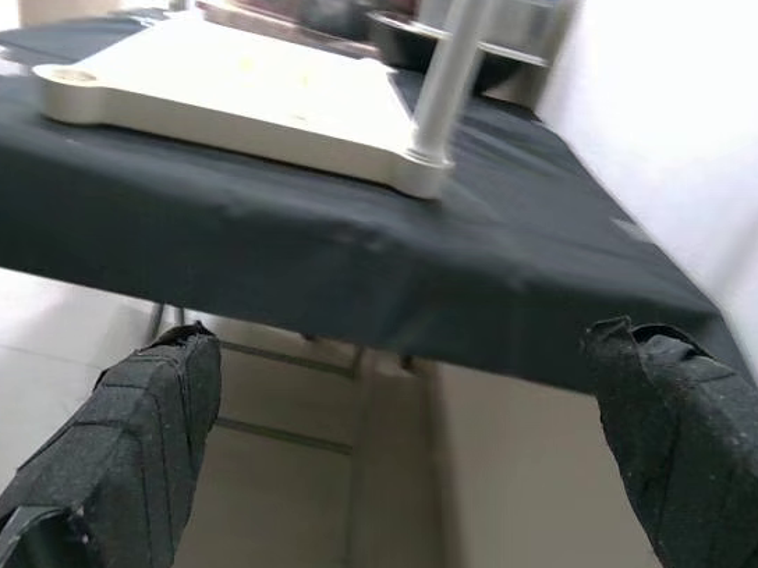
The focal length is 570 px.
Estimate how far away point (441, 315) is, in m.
0.447
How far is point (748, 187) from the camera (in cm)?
54.9
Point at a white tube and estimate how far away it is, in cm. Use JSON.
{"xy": [450, 75], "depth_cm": 46.9}
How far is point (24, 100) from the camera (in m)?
0.511
